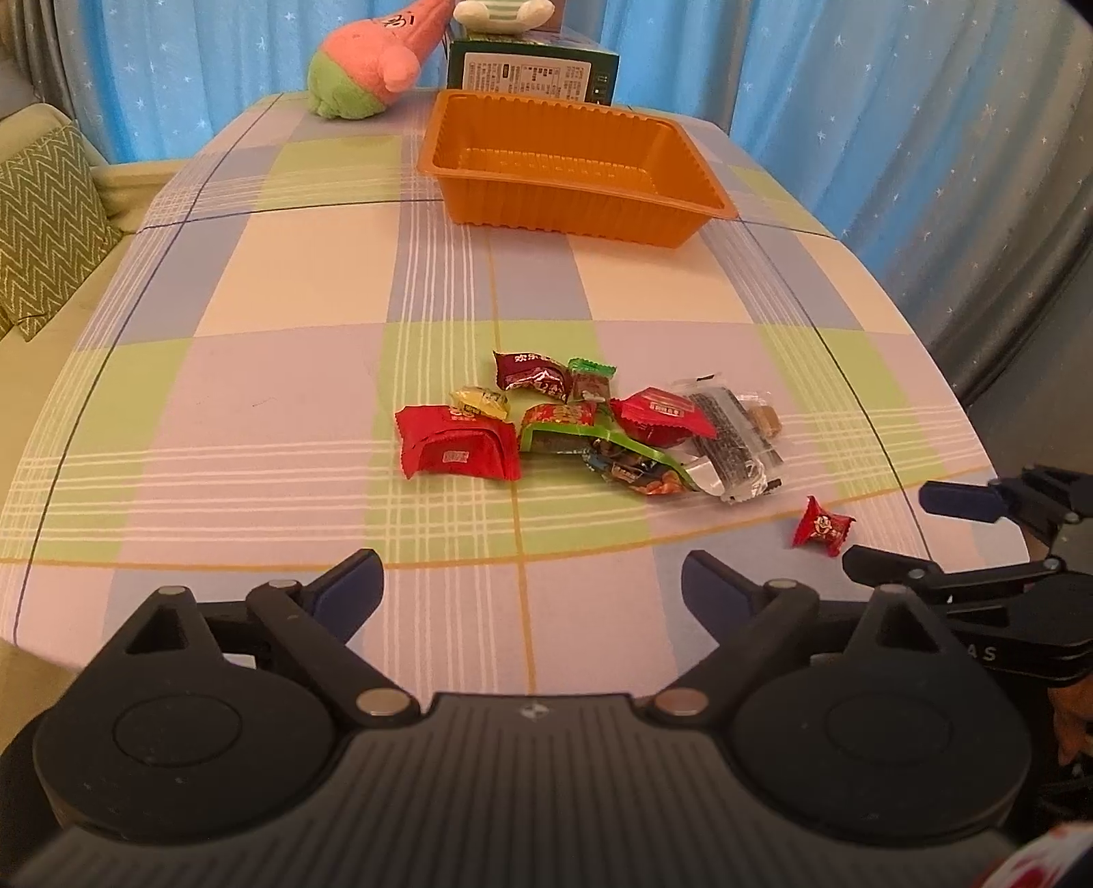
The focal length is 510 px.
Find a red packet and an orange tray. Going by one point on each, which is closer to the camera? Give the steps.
Red packet: at (442, 439), depth ≈ 25.2 cm
Orange tray: at (514, 161), depth ≈ 49.6 cm
Compare the depths: 25.2 < 49.6
Closer to the camera: red packet
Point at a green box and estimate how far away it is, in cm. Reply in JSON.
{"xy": [571, 66], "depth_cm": 49.3}
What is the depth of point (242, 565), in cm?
22.0
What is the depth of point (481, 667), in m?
0.21
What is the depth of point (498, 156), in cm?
50.0
